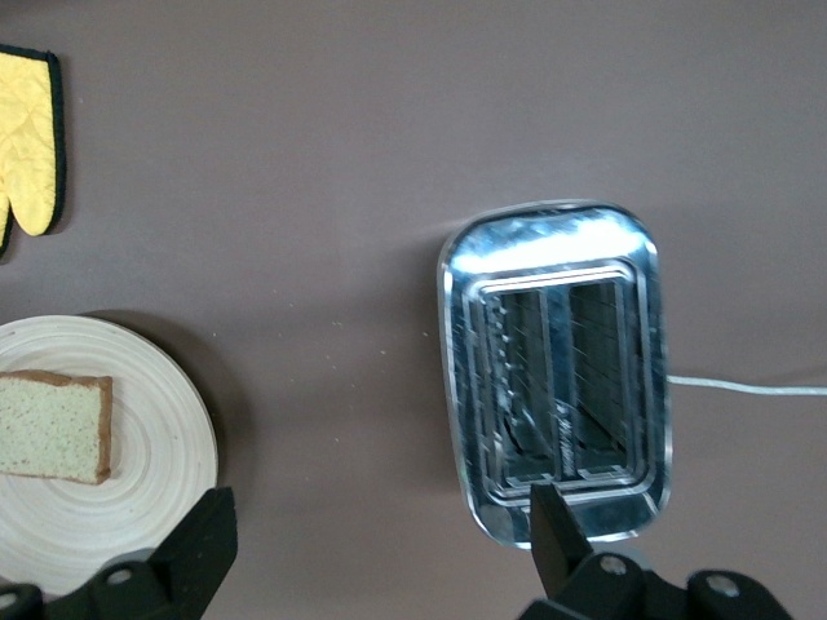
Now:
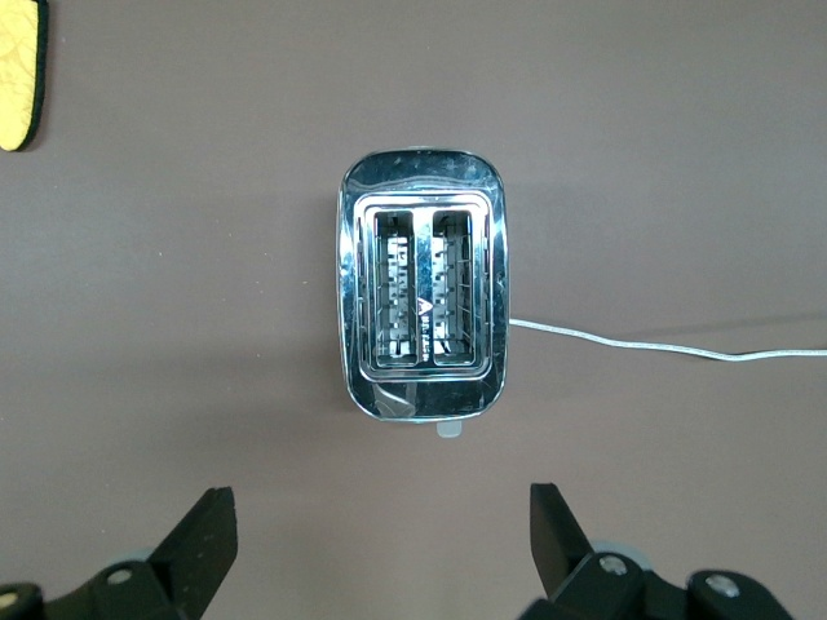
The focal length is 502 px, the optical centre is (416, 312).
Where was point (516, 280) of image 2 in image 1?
hidden
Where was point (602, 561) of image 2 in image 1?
on the gripper
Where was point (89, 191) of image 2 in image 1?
[127, 271]
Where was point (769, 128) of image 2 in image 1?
out of view
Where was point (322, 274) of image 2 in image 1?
[403, 342]
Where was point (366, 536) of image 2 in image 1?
out of view
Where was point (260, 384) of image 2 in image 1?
[341, 471]
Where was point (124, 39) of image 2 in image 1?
[148, 90]
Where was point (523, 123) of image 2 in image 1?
[630, 136]
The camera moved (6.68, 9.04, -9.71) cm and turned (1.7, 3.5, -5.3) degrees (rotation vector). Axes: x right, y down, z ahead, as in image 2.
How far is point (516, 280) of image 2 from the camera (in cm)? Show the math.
In image 1: hidden, so can't triangulate
Depth by eye ≈ 63.1 cm
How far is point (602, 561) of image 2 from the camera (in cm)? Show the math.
In image 1: it moves with the camera, so can't triangulate
Depth by eye ≈ 10.6 cm
